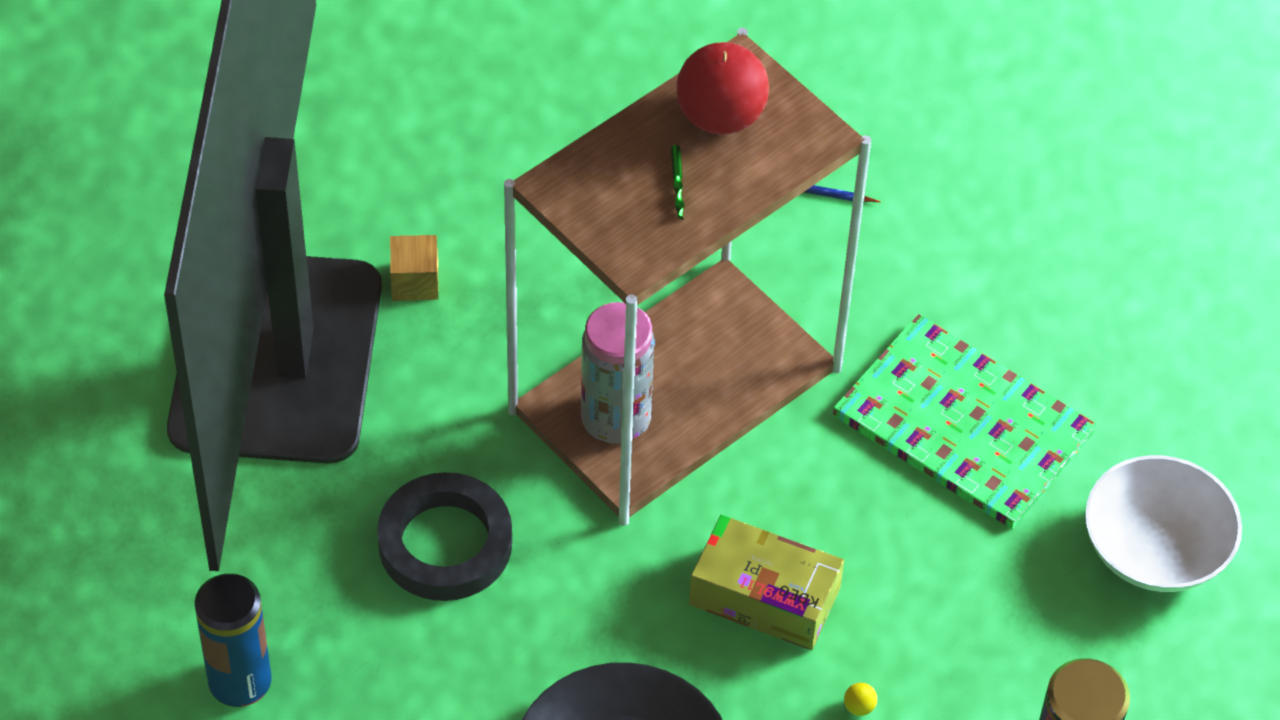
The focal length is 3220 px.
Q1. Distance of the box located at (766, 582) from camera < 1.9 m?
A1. no

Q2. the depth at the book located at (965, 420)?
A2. I'd estimate 2.85 m.

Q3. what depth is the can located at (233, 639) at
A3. Depth: 2.58 m.

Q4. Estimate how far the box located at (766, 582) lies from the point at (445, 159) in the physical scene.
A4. It comes to 0.57 m.

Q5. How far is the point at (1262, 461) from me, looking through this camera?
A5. About 2.84 m.

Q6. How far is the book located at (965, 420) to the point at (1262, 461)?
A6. Somewhere around 0.26 m.

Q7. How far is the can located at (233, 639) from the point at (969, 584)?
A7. 0.64 m

